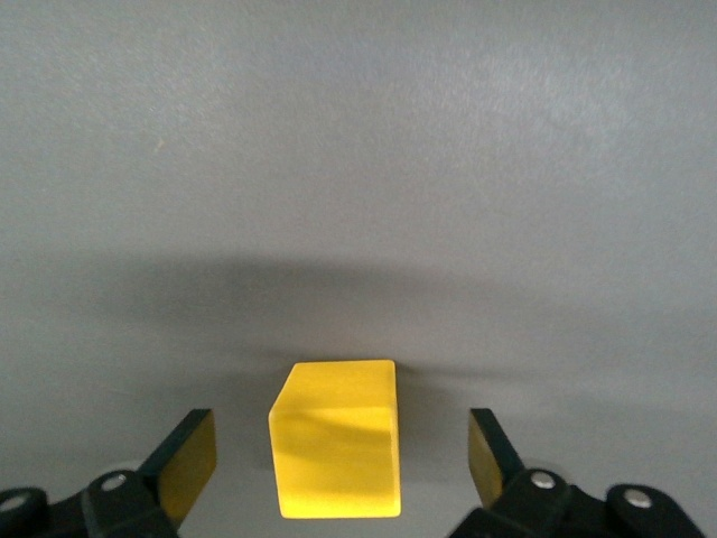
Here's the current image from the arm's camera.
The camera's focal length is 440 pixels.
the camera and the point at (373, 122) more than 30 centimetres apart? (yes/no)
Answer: no
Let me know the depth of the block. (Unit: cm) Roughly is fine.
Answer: approx. 16 centimetres
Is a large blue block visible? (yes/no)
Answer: no
